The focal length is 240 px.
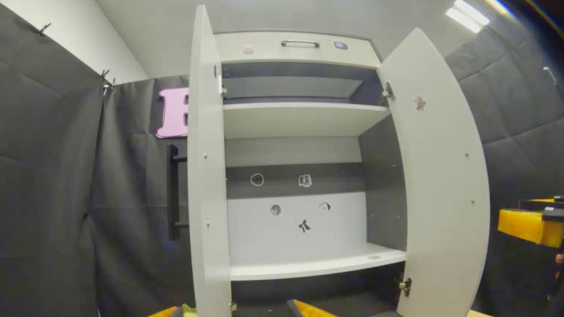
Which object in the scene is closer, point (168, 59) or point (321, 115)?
point (321, 115)

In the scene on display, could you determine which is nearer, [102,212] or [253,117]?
[253,117]

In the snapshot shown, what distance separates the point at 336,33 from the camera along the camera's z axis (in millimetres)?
701

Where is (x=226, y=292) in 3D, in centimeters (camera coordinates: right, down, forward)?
(-10.0, 30.4, 39.2)

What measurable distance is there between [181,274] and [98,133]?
3.004 feet

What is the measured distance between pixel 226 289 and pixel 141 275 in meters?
0.754

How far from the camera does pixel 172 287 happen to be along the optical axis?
33.69 inches

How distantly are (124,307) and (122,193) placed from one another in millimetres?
664

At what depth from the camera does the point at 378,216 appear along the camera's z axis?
29.45 inches

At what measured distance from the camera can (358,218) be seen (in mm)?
842

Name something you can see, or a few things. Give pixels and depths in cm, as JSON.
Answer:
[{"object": "shoe cabinet", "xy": [300, 165], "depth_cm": 83.7}]

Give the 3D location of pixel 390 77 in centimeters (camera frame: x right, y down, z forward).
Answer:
(32.6, -27.5, 60.8)

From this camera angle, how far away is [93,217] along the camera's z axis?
81.5cm

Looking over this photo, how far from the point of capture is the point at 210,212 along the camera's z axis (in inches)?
12.38

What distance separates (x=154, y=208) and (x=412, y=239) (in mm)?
1015

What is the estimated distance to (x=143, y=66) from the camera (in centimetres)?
233.6

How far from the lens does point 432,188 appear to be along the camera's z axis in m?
0.475

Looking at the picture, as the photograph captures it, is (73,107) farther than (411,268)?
Yes
